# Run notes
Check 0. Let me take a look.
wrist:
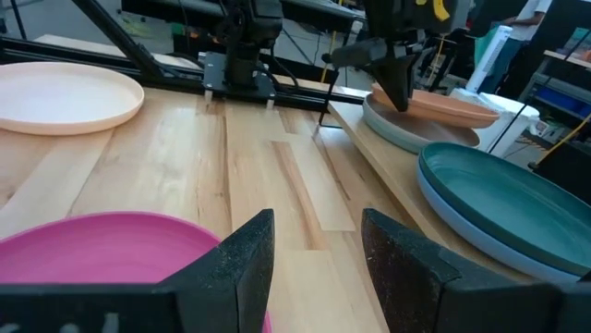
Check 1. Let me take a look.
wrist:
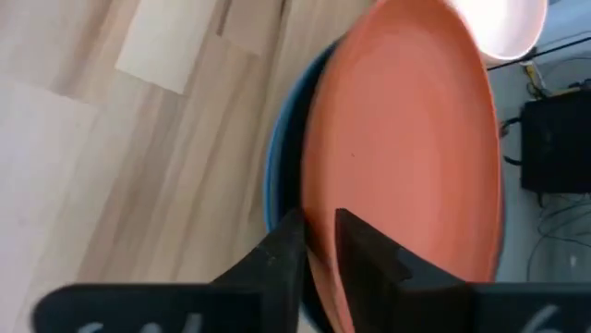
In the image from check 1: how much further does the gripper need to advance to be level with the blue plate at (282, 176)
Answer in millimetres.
19 mm.
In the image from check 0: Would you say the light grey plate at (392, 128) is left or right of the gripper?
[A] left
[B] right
B
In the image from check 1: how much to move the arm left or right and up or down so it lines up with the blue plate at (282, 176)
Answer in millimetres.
Left by 16 mm, up by 9 mm.
